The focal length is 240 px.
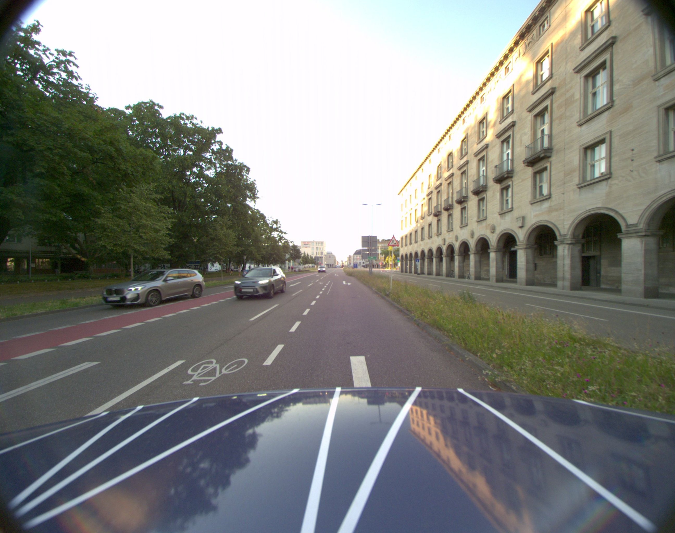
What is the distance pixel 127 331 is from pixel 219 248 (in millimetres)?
18883

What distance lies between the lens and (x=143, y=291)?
969 centimetres

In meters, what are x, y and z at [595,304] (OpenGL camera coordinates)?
(12.28, -1.70, -11.33)

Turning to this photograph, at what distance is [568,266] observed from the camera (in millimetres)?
15296

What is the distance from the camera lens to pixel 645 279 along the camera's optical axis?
37.8 ft

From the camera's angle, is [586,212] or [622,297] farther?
[586,212]

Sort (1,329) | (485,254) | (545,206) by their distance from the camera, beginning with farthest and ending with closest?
(485,254)
(545,206)
(1,329)

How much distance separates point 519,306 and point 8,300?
24.2 metres

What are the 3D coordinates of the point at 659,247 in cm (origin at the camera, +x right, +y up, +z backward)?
(1851, 128, -1369)

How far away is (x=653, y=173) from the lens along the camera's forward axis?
11097mm

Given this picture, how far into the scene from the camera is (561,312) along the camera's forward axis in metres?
8.98

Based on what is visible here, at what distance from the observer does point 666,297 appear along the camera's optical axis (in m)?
12.2

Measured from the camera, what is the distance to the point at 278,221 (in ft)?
200

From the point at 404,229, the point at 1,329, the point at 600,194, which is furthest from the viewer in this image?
the point at 404,229

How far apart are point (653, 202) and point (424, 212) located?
108 ft

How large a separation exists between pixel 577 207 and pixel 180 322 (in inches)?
859

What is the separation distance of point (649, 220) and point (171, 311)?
866 inches

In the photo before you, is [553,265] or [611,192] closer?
[611,192]

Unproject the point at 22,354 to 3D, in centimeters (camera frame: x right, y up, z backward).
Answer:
(-651, -176, -487)

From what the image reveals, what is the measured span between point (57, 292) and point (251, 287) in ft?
42.9

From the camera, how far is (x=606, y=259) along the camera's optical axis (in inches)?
638

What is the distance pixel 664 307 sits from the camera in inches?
391

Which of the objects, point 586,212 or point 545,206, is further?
point 545,206
